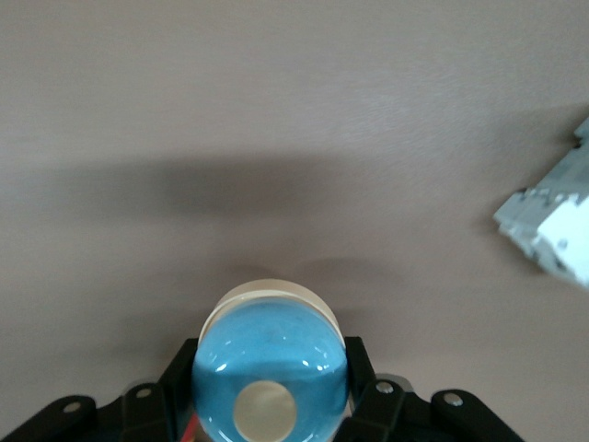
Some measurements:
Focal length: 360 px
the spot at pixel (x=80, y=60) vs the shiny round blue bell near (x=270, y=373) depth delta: 5.0 cm
